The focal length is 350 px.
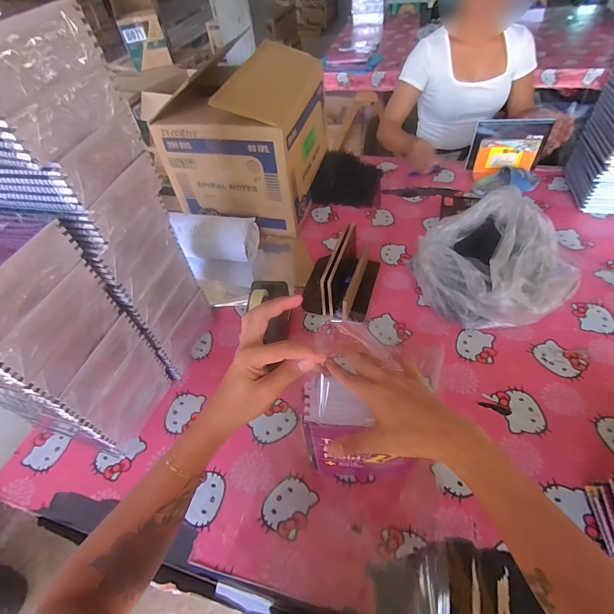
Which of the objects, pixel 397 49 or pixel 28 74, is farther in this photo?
pixel 397 49

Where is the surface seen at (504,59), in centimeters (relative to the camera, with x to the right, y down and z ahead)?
(62.8, -78.5, 111.4)

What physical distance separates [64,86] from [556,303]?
2.671 feet

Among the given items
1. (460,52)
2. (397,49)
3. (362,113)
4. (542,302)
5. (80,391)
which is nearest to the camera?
(80,391)

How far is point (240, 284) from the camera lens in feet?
3.132

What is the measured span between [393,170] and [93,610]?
1.235 m

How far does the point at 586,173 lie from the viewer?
3.058 ft

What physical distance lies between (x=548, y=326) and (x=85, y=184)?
0.839 metres

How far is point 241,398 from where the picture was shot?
36.2 cm

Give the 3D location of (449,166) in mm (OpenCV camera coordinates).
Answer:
(474, -468, 1165)

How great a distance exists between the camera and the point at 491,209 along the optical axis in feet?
2.380

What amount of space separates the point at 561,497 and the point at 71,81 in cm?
85.0

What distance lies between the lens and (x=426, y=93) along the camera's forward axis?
1.201 m

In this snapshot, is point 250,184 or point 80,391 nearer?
point 80,391

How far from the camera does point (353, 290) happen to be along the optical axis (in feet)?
2.568

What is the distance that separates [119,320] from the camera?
533 millimetres

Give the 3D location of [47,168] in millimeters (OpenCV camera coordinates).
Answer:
(-281, -150, 380)

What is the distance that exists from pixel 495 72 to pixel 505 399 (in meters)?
1.066

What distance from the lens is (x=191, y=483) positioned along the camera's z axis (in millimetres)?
372

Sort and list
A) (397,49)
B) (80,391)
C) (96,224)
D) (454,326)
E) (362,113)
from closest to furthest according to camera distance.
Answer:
1. (96,224)
2. (80,391)
3. (454,326)
4. (397,49)
5. (362,113)

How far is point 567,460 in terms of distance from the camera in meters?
0.557

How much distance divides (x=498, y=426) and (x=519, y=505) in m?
0.348

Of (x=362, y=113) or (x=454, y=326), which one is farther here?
(x=362, y=113)
